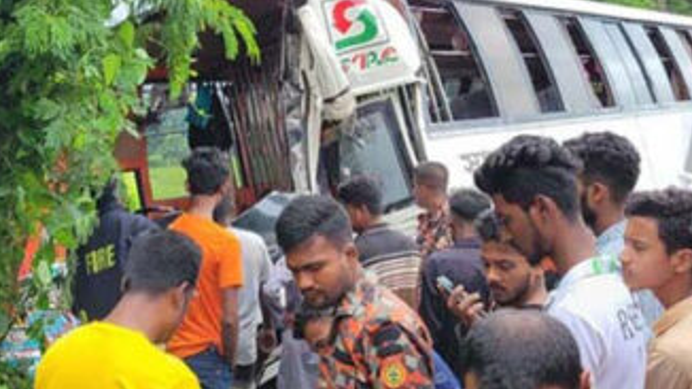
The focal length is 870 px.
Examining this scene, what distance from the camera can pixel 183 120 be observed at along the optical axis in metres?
8.44

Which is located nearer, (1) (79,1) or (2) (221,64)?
(1) (79,1)

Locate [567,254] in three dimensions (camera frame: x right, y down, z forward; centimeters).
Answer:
(69, 18, 278)

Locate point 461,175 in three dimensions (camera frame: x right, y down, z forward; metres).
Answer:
(1.00, -0.17, 7.73)

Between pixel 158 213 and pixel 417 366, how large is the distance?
185 inches

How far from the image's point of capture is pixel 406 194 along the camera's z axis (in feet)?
23.6

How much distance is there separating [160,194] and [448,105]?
2990 mm

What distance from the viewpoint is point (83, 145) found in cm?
313

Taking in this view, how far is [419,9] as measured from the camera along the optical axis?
862 cm

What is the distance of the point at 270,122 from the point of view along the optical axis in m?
7.43

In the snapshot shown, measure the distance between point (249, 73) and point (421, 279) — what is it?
3.47 meters

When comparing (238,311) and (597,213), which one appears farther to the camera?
(238,311)

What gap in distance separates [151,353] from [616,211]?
1.99 m

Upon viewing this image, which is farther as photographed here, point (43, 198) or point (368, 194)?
point (368, 194)

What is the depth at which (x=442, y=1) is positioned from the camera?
8641mm

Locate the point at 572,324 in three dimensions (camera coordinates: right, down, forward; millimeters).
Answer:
(606, 349, 2414)

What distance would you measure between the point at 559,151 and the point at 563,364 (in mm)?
1196

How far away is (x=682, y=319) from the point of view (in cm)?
276

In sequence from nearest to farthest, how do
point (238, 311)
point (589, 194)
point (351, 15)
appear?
point (589, 194), point (238, 311), point (351, 15)

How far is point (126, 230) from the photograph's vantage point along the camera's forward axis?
4747mm

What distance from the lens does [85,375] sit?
2.50 metres

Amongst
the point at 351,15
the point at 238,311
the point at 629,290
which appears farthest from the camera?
the point at 351,15

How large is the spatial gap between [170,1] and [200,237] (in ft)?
5.21
